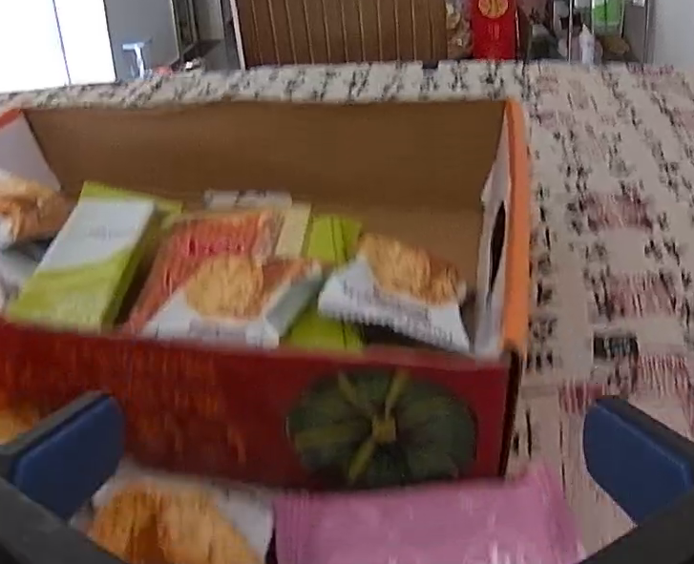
(1) What's the distance between point column 277, row 367 and point column 629, row 28 in cm? Reply in plain English.
Solution: Straight-line distance, point column 277, row 367 to point column 629, row 28: 203.5 centimeters.
(2) Point column 277, row 367 is less than 10 centimeters from camera, true?
Solution: no
(3) How far does the camera sit from point column 424, row 503 in cm? Reply in plain English.
Solution: The photo places point column 424, row 503 at a depth of 20.4 centimeters.
(4) How far does point column 520, row 166 lie from the point of view of this shot in cm? Reply in plain English.
Solution: From where the picture was taken, point column 520, row 166 is about 29.0 centimeters away.
